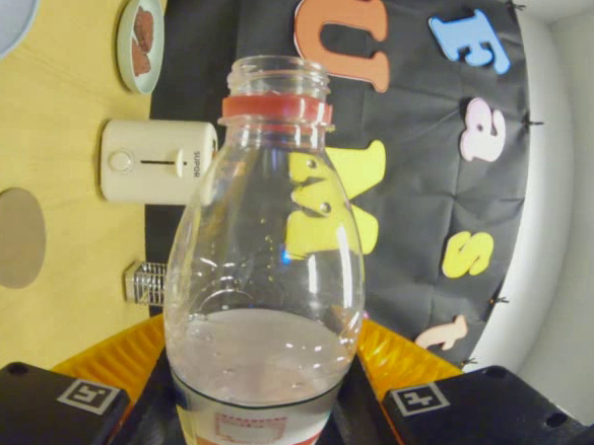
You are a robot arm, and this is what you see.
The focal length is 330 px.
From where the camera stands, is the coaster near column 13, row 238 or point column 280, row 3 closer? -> Should be the coaster near column 13, row 238.
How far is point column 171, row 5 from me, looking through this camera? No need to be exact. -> It's roughly 61 cm from the lens.
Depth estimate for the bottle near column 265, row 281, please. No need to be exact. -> Maybe 8 cm.
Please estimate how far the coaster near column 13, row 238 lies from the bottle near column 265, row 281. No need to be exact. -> 28 cm
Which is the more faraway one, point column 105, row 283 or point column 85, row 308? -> Looks like point column 105, row 283.
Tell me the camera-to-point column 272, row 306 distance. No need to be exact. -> 8 cm.
